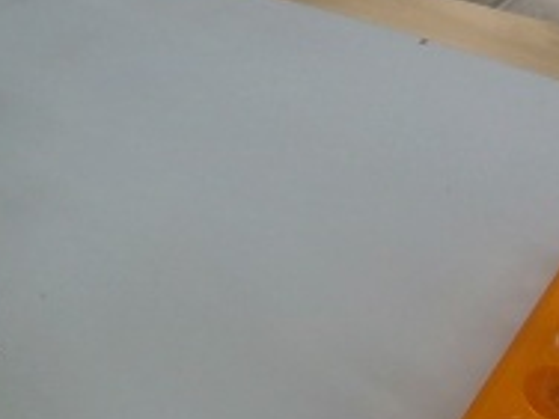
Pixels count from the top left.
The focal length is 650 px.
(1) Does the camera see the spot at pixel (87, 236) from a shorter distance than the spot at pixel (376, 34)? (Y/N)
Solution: Y
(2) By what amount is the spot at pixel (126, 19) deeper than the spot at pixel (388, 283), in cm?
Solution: around 19cm
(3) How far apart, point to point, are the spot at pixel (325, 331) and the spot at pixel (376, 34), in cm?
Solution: around 25cm
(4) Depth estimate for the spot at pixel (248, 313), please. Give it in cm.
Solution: around 28cm
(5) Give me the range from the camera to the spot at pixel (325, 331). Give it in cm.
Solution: around 27cm
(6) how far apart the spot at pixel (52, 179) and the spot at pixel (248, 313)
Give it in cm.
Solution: around 14cm
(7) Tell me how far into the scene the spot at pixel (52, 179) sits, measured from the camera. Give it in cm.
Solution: around 35cm
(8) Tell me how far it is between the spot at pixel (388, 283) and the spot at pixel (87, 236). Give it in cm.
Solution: around 15cm
